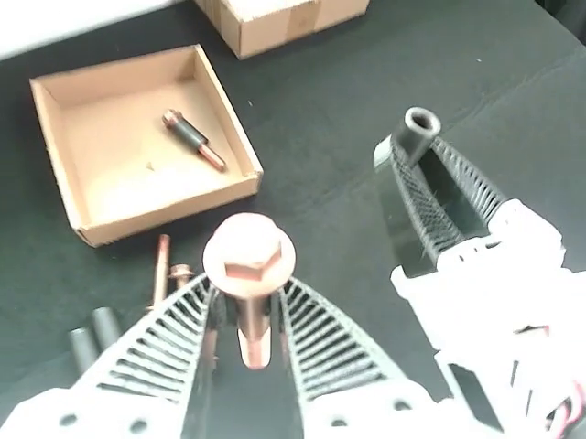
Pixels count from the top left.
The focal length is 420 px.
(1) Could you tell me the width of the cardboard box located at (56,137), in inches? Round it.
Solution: ~7 inches
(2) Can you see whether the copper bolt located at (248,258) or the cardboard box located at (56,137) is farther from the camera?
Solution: the cardboard box
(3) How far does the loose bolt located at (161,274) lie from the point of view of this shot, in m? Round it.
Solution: ~0.36 meters
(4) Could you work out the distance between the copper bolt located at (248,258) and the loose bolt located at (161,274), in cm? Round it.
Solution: ~28 centimeters
